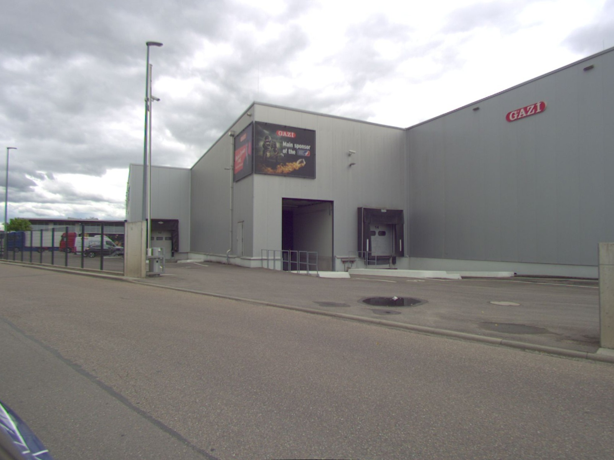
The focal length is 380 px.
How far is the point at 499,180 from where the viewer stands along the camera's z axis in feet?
67.6

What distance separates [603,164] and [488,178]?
18.7ft

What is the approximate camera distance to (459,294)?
34.1 ft

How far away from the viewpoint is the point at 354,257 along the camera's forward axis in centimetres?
2486

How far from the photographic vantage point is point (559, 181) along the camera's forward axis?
697 inches

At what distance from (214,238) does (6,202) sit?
1887 centimetres

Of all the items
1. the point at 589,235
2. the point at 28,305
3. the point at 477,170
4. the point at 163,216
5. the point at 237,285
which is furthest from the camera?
the point at 163,216

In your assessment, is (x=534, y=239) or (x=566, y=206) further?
(x=534, y=239)

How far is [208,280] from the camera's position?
14.2m

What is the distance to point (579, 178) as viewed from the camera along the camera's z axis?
16978 mm

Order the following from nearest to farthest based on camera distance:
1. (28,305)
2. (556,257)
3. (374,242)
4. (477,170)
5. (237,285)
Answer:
1. (28,305)
2. (237,285)
3. (556,257)
4. (477,170)
5. (374,242)

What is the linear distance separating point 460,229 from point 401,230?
4232 millimetres

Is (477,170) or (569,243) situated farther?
(477,170)

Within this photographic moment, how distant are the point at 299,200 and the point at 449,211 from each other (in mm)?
9339

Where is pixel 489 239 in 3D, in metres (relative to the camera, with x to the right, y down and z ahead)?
(10.10, 0.48, 21.08)

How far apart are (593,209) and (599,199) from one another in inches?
17.8

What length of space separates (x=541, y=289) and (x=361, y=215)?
13.7 meters

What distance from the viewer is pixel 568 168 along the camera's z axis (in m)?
17.3

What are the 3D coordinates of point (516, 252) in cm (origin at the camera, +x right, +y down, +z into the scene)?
(1083, 112, 1962)

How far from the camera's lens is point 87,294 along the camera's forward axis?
424 inches

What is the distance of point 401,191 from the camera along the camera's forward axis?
89.0 ft

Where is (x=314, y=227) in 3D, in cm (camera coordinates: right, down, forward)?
(53, -17, 2726)

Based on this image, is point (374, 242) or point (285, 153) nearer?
point (285, 153)
